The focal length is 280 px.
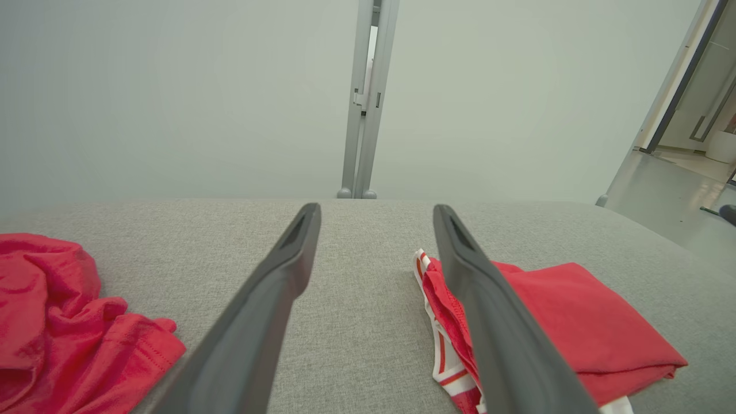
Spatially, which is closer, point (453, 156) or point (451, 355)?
point (451, 355)

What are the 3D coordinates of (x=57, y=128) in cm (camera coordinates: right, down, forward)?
(-66.2, -14.8, 56.1)

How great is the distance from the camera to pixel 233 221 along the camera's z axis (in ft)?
1.181

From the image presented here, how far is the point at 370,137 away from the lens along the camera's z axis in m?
0.732

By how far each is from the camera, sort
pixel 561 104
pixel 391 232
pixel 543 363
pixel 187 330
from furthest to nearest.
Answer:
pixel 561 104 → pixel 391 232 → pixel 187 330 → pixel 543 363

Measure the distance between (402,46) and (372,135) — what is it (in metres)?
0.217

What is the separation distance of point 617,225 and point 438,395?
21.15 inches

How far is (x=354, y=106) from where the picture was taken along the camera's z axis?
27.30 inches

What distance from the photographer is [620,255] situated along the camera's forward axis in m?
0.410

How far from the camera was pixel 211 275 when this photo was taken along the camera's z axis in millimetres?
269

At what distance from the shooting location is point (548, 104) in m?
0.802

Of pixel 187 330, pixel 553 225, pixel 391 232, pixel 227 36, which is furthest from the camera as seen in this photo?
pixel 227 36

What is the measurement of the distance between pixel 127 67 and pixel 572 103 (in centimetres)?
113.2

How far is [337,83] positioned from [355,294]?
536 millimetres

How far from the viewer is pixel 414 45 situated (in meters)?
0.647

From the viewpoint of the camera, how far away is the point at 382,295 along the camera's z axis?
0.270m

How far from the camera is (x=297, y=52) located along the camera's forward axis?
1.998 feet

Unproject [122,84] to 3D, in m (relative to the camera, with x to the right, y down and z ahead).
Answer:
(-0.508, -0.235, 0.558)

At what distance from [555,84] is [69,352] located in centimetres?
103.4

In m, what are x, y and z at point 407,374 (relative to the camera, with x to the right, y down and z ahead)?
(0.031, 0.133, 0.209)

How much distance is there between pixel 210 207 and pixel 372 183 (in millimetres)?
473

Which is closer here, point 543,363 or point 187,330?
point 543,363
